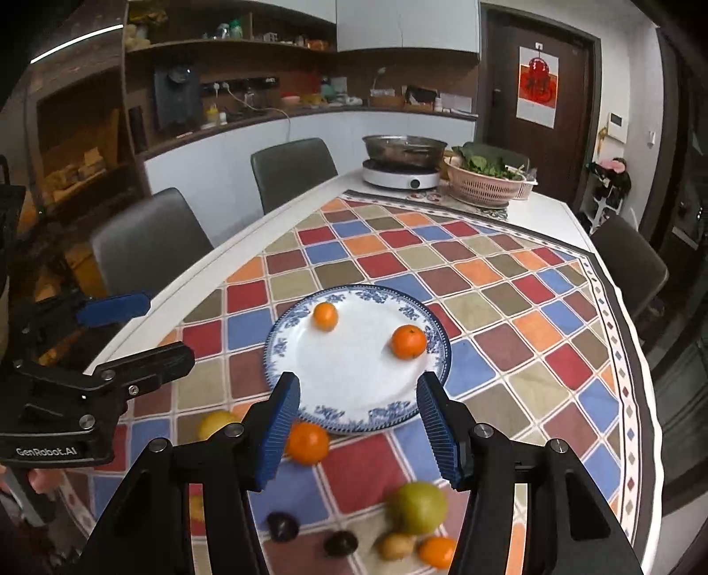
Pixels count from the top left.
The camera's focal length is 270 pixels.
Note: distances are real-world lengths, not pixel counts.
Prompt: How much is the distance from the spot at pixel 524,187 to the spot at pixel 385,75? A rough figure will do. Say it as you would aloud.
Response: one hundred sixty-seven centimetres

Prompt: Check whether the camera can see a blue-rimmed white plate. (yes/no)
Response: yes

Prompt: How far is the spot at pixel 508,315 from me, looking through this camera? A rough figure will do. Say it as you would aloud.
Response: thirty-six centimetres

